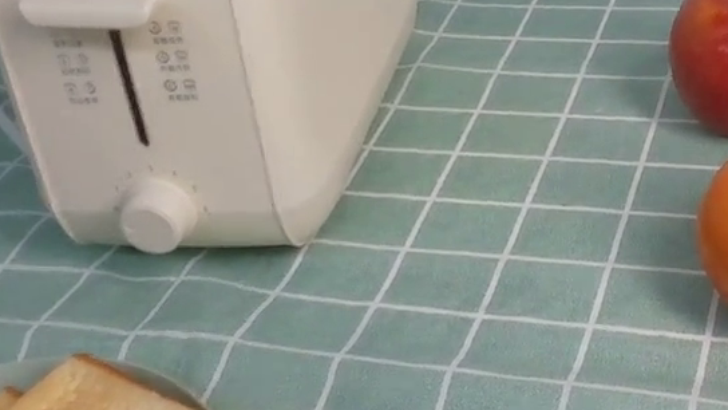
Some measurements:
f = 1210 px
Of the surface at (550, 95) and the surface at (447, 287), the one sitting further away is the surface at (550, 95).
The image puts the surface at (142, 314) at a depth of 562mm.
The camera is separated from the surface at (667, 290) by 511mm.
Looking through the camera, the surface at (14, 168) is about 696mm away.
The camera is separated from the surface at (357, 336) by 523mm.
From where the picture was taken, the surface at (577, 66) is about 677mm away.
